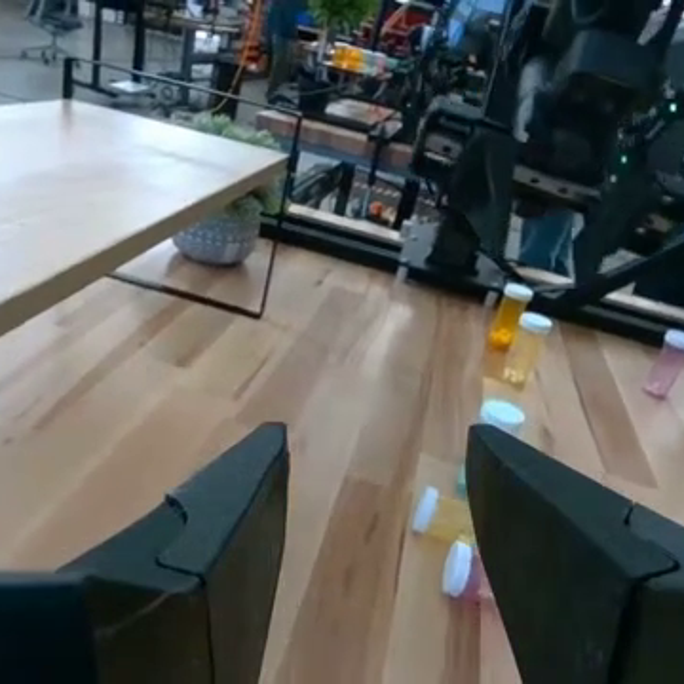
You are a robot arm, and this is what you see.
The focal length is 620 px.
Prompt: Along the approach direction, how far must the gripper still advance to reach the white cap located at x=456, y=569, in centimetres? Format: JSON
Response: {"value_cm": 16.4}

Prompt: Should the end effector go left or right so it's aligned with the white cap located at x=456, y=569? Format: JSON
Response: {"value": "right"}

